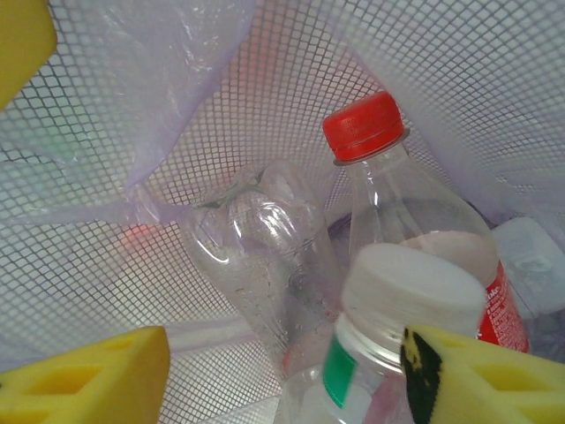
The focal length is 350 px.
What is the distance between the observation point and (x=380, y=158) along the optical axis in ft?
0.467

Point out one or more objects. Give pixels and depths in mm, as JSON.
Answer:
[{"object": "red-capped bottle", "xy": [365, 128], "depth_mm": 137}]

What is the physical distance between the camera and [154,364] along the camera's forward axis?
0.276 ft

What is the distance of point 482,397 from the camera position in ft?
0.190

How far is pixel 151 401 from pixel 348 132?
0.113 m

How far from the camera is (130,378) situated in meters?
0.072

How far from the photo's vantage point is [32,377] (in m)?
0.066

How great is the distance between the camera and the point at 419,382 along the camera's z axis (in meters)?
0.082

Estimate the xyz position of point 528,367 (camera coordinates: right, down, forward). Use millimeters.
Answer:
(49, 30, 67)

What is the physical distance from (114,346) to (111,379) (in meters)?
0.014

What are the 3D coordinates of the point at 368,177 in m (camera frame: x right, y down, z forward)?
(0.038, -0.015, 0.147)

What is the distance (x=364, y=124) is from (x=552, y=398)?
104mm

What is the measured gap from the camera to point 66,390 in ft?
0.235

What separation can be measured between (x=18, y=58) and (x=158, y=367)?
0.083 metres

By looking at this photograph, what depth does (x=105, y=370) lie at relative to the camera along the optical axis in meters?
0.068
